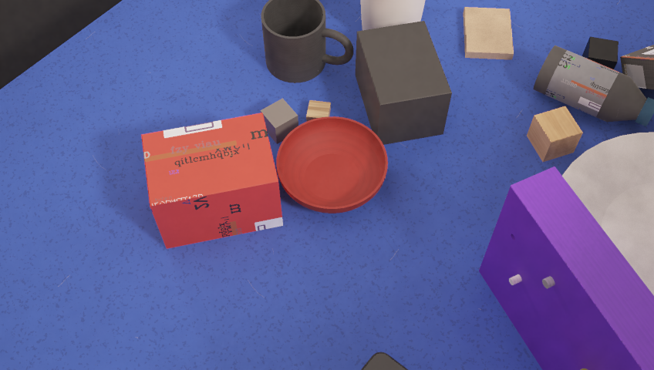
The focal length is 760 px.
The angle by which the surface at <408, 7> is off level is 89°.
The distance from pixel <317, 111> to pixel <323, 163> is 6.5 cm.
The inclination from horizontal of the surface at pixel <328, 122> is 79°.
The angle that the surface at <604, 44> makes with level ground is 0°.
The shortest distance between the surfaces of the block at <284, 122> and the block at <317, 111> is 1.3 cm.
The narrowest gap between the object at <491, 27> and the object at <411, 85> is 5.8 cm.
